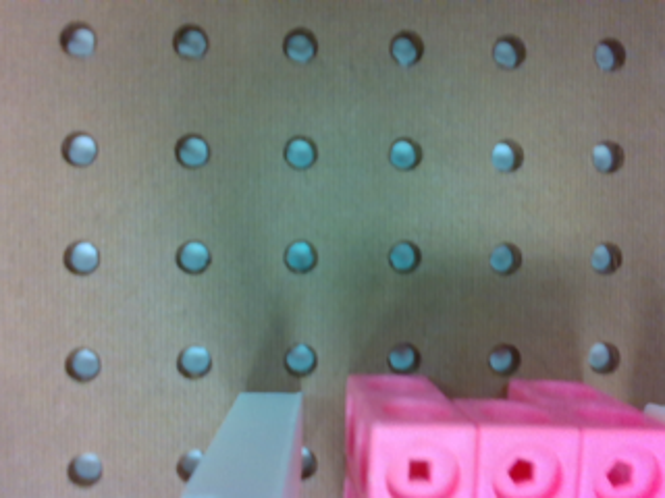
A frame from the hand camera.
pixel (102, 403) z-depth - 0.151 meters
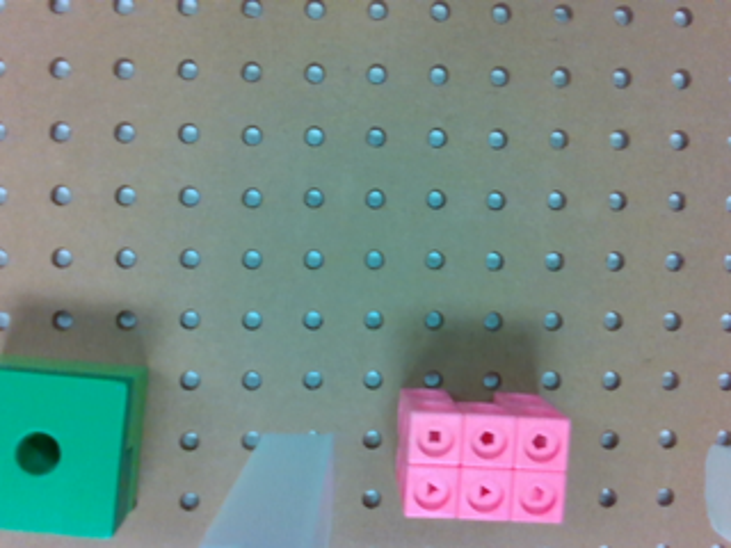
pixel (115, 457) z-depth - 0.262 meters
